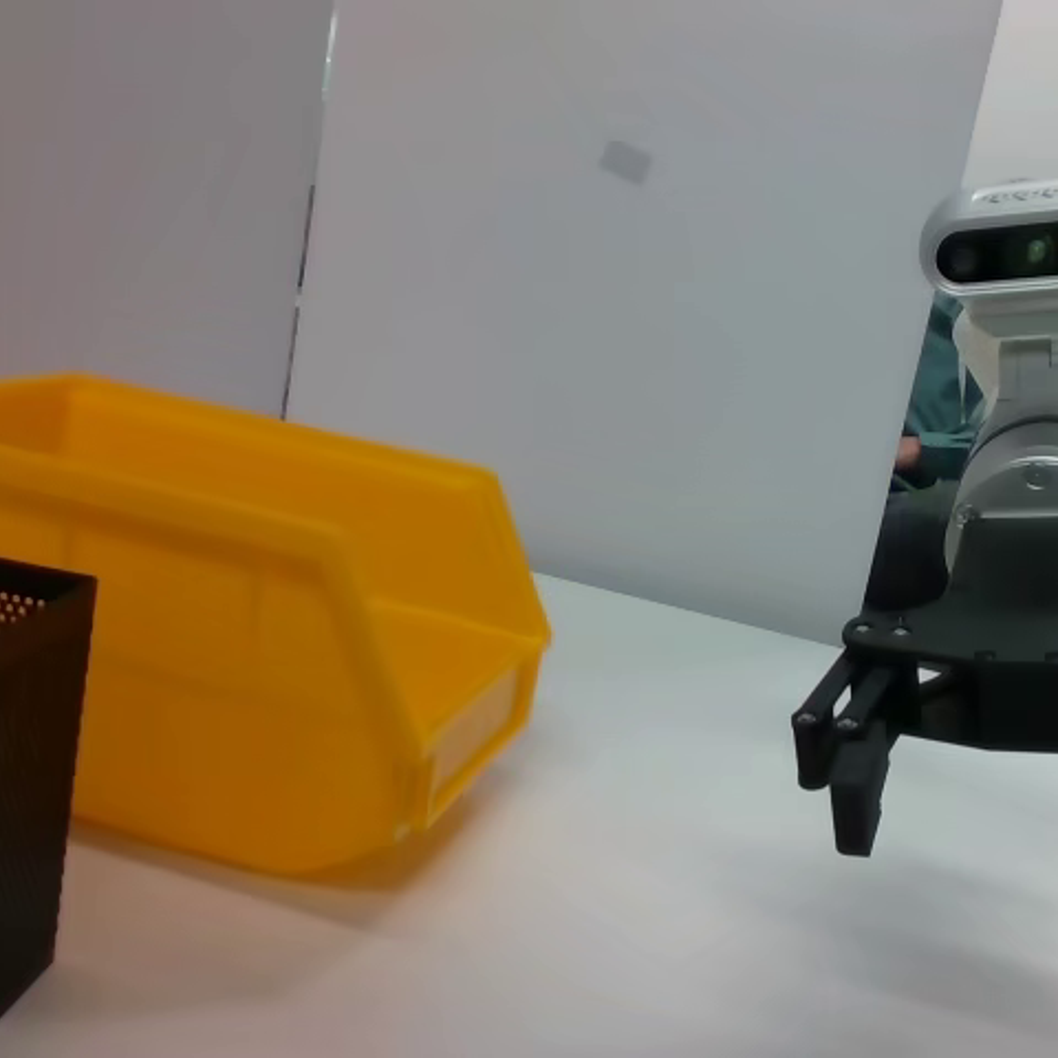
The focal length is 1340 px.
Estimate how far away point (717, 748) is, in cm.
62.0
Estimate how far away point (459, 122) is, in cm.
85.8
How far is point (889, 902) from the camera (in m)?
0.501
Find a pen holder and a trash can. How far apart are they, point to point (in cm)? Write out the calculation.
Pen holder: at (9, 772), depth ≈ 31.4 cm
Trash can: at (236, 640), depth ≈ 41.0 cm
Gap in the image plane ≈ 3.2 cm
Depth gap = 41.0 - 31.4 = 9.6 cm
Total distance = √(gap in the image plane² + depth gap²) = √(3.2² + 9.6²) = 10.1 cm
